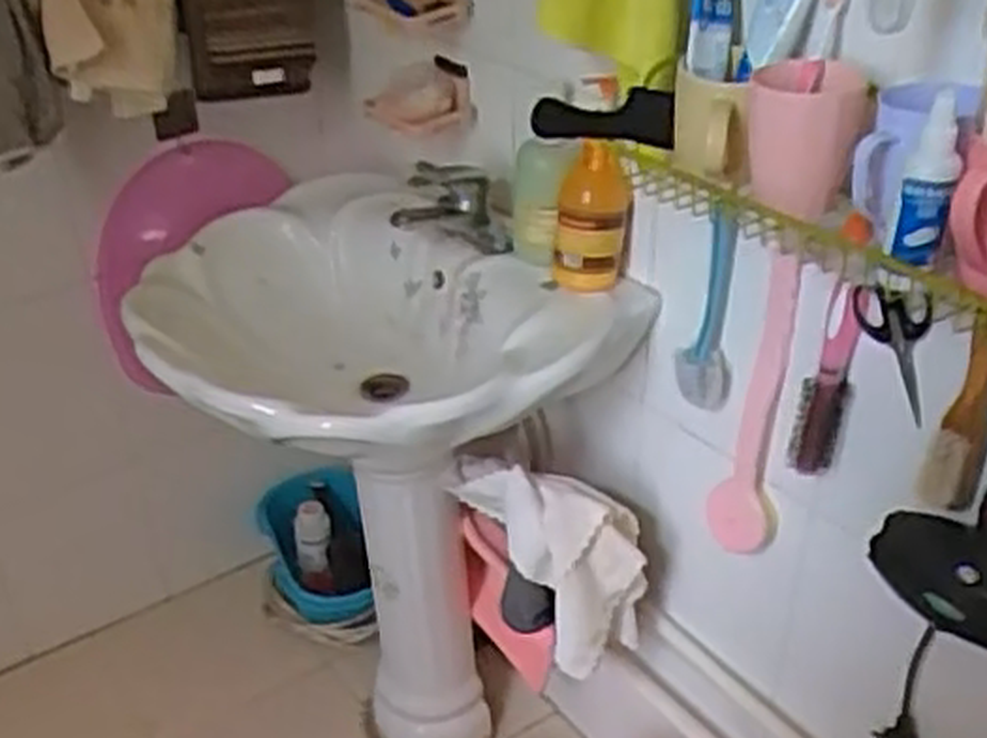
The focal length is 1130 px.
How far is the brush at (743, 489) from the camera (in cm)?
109.1
